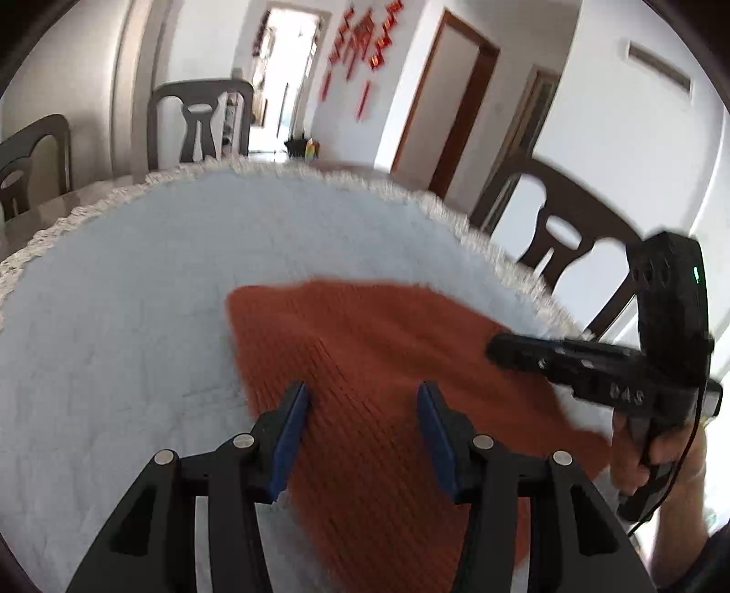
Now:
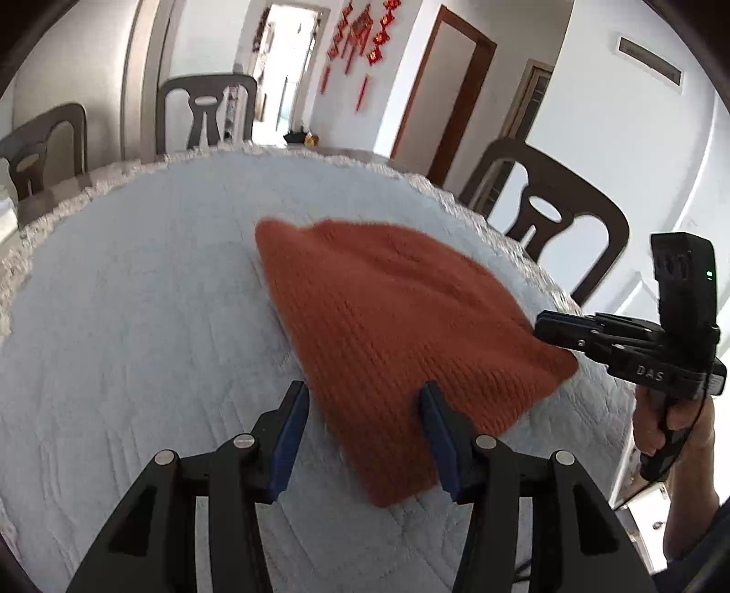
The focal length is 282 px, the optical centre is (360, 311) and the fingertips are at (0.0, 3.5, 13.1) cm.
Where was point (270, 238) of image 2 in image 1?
[244, 311]
